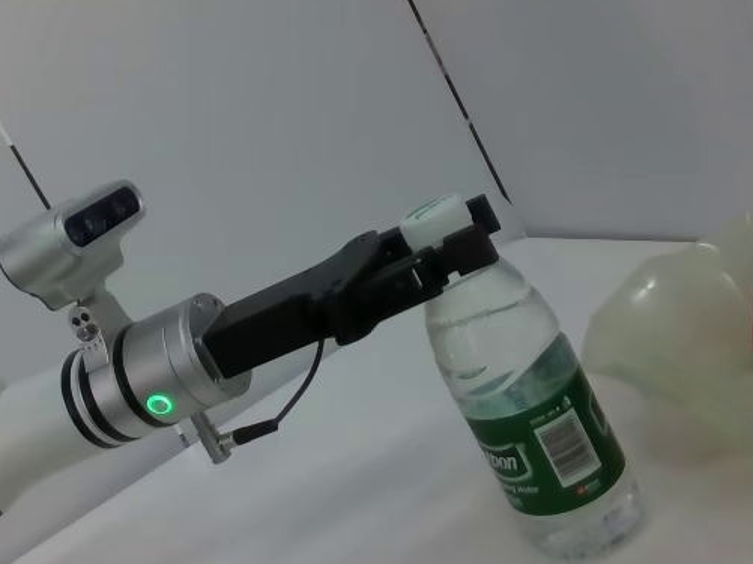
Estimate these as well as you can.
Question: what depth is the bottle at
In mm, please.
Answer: 412

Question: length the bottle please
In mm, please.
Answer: 146

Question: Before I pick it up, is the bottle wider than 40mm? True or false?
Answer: true

